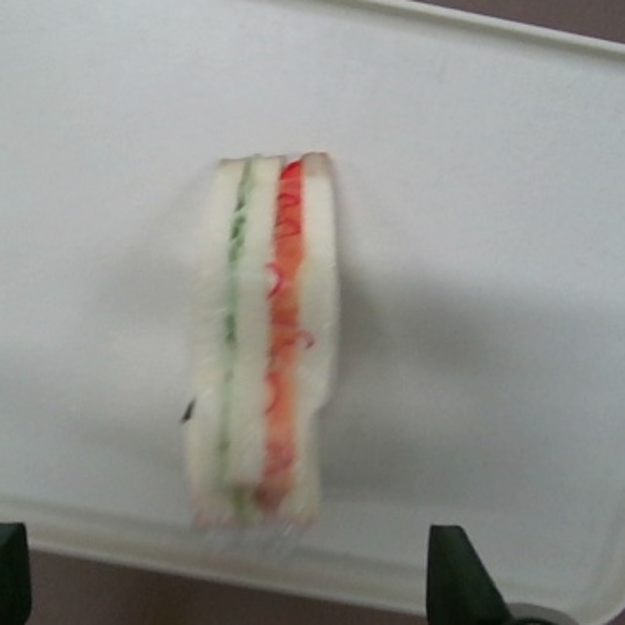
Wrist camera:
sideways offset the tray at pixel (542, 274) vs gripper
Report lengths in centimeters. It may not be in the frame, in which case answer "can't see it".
The lateral offset of the tray at pixel (542, 274) from the gripper fingertips is 12.5 centimeters to the right.
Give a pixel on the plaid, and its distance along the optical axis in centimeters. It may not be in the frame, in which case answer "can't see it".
can't see it
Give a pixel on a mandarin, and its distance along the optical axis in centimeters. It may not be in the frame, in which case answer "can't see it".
can't see it
